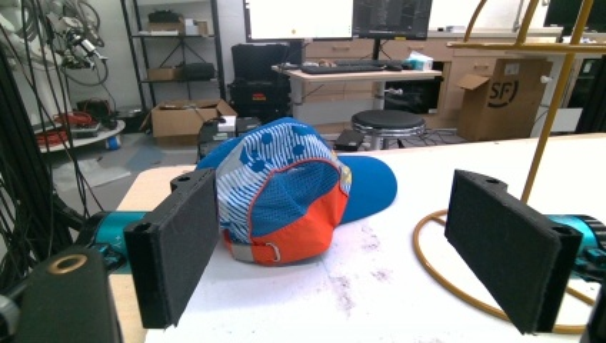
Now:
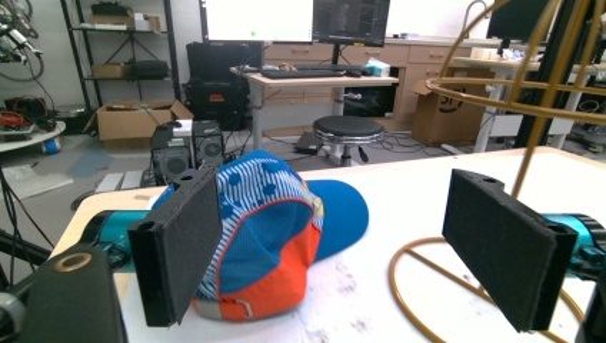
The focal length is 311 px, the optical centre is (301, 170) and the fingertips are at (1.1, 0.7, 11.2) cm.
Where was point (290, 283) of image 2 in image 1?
[316, 233]
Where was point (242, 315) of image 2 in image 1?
[271, 257]
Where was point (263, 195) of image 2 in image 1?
[293, 155]
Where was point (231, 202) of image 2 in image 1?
[263, 159]
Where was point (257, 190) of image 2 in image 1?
[288, 151]
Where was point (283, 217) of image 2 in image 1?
[311, 176]
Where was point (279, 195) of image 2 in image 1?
[307, 155]
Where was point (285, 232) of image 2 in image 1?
[312, 189]
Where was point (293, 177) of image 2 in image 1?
[322, 142]
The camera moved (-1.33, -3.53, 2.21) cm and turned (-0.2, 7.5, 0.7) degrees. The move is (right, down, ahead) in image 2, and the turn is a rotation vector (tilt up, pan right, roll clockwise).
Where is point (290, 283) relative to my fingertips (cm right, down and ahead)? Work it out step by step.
In image 1: (316, 233)
Lens distortion: small
With the camera's turn undone = (316, 233) rotated by (0.2, -7.5, -0.7) degrees = (276, 232)
Disparity in y = 232 - 283 = -51 px
Pixels from centre = 232 - 170 = 62 px
Depth = (focal length * move down - pixels from centre * move ahead) / disparity = (311 * (-3.53) - 62 * 2.21) / (-51) = (-1097.83 - 137.02) / (-51) = -1234.85 / (-51) = 24.2 cm
Right of the camera = (x - centre x) * depth / focal length = (290 - 301) * 24.2 / 311 = -0.9 cm
Down from the camera = (y - centre y) * depth / focal length = (283 - 170) * 24.2 / 311 = 8.8 cm
From the fingertips = (right, down, depth) - fingertips = (-0.9, 8.8, 24.2) - (1.1, 0.7, 11.2) = (-2.0, 8.1, 13.0) cm
Is that point where the fingertips would close? no
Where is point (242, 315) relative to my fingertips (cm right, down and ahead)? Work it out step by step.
In image 1: (271, 257)
Lens distortion: small
With the camera's turn undone = (271, 257) rotated by (0.2, -7.5, -0.7) degrees = (230, 258)
Disparity in y = 258 - 315 = -57 px
Pixels from centre = 258 - 170 = 88 px
Depth = (focal length * move down - pixels from centre * move ahead) / disparity = (311 * (-3.53) - 88 * 2.21) / (-57) = (-1097.83 - 194.48) / (-57) = -1292.31 / (-57) = 22.7 cm
Right of the camera = (x - centre x) * depth / focal length = (242 - 301) * 22.7 / 311 = -4.3 cm
Down from the camera = (y - centre y) * depth / focal length = (315 - 170) * 22.7 / 311 = 10.6 cm
From the fingertips = (right, down, depth) - fingertips = (-4.3, 10.6, 22.7) - (1.1, 0.7, 11.2) = (-5.4, 9.9, 11.5) cm
Is that point where the fingertips would close? no
